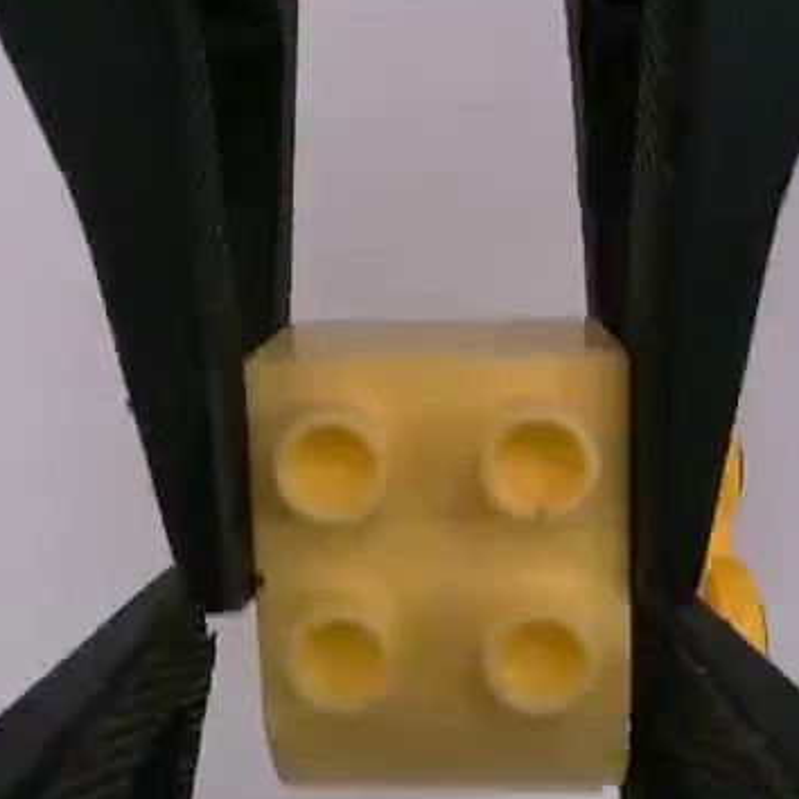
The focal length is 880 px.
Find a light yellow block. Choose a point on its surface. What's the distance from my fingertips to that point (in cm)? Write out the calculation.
Where the fingertips would meet: at (409, 608), depth ≈ 9.5 cm
Light yellow block: at (438, 466), depth ≈ 7.2 cm
Forward = object depth − fingertip depth = 7.2 − 9.5 = -2.3 cm
Right of the fingertips ≈ 0.2 cm
Down from the fingertips ≈ -2.0 cm
Straight-line distance = √(forward² + right² + down²) = √((-2.3)² + 0.2² + (-2.0)²) = 3.1 cm
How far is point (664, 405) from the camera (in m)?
0.065
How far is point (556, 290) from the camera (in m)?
0.329
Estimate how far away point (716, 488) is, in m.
0.067
